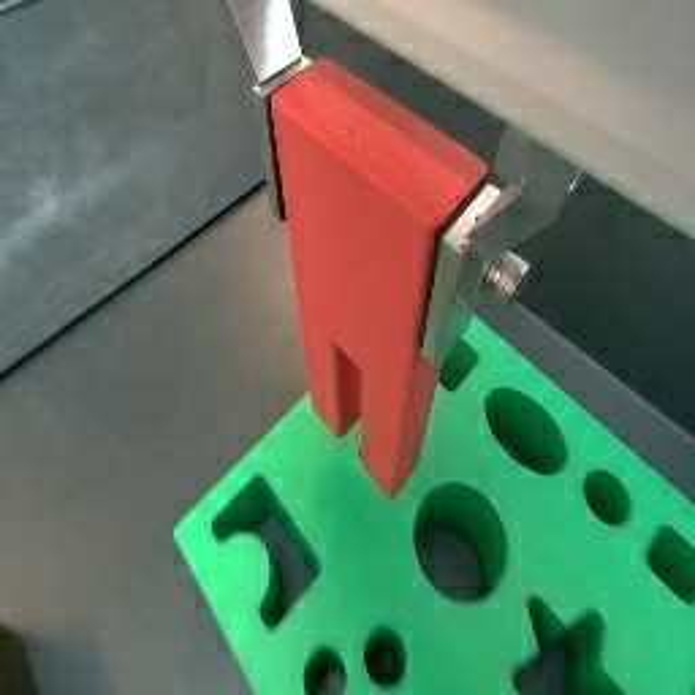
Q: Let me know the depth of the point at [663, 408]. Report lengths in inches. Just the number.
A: 13.0
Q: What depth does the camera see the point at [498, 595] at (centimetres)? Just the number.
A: 22.7
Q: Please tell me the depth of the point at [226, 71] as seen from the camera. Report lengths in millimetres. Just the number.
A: 471
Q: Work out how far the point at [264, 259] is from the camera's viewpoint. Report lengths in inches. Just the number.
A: 16.9
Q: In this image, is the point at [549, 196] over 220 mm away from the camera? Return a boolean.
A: False
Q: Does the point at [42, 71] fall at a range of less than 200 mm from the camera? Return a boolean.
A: False
